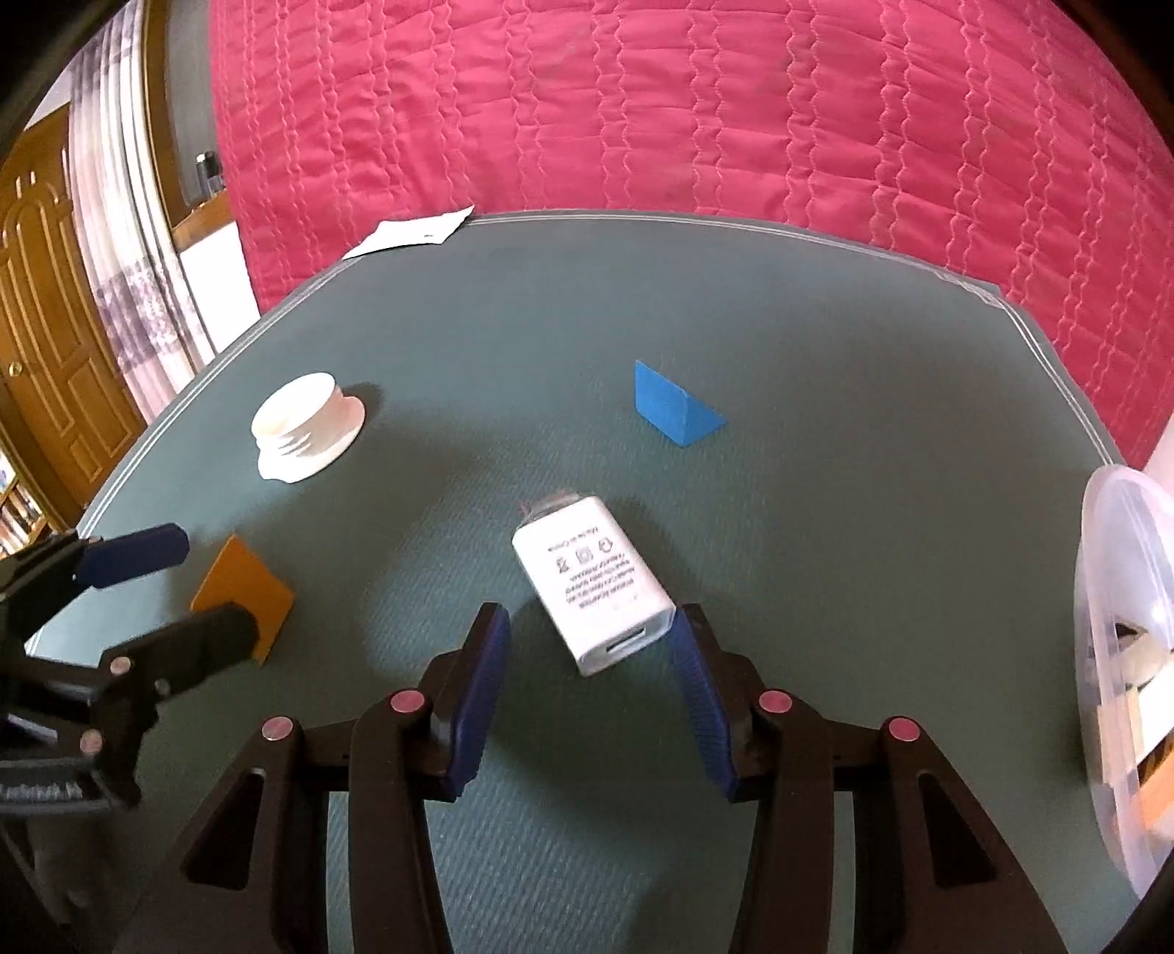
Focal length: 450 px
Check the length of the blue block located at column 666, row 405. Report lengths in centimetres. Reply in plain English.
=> It measures roughly 3.5 centimetres.
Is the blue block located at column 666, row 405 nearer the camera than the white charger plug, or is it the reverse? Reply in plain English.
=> The white charger plug, it seems.
